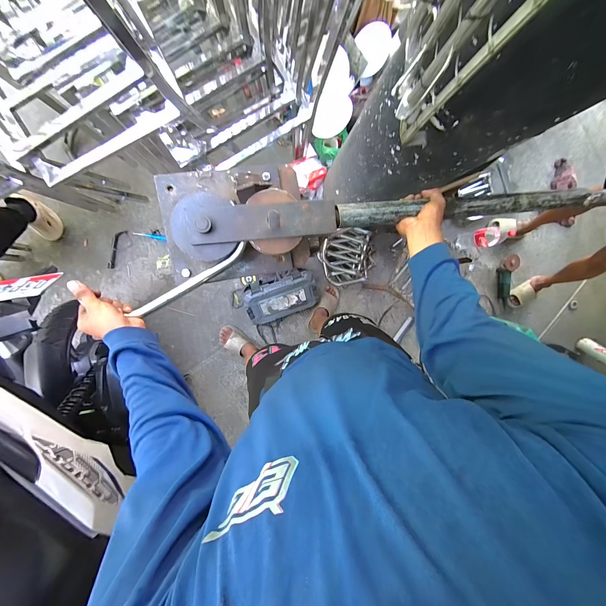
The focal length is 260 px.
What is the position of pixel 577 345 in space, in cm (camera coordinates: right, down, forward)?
(185.7, 28.4, 172.7)

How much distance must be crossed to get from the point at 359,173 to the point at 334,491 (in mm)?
988

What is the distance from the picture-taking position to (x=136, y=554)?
0.760 ft

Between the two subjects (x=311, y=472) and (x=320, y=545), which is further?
(x=311, y=472)

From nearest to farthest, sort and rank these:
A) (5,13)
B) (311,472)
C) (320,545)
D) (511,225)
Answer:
(320,545) < (311,472) < (5,13) < (511,225)

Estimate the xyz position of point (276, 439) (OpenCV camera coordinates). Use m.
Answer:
(-0.030, 0.151, 0.283)

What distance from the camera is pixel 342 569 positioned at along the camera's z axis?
0.155 metres

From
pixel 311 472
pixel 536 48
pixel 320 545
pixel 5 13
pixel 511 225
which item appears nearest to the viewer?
pixel 320 545

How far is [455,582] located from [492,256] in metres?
1.912

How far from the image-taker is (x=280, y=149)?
1.369 meters

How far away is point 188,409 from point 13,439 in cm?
53.8

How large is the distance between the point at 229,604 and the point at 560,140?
2.519 metres

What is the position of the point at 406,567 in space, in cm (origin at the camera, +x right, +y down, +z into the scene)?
(5.8, 14.8, 14.3)

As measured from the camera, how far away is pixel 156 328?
1410mm

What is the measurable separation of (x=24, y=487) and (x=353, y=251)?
143.1 centimetres

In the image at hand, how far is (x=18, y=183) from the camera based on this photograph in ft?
2.770

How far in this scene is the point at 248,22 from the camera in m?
0.749

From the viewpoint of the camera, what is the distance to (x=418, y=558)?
0.468 ft

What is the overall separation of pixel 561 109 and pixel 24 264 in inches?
80.36

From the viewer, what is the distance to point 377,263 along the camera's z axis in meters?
1.567

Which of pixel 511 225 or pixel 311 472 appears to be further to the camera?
pixel 511 225

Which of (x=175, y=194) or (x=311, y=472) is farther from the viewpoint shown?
(x=175, y=194)

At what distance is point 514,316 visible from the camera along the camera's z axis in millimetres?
1651
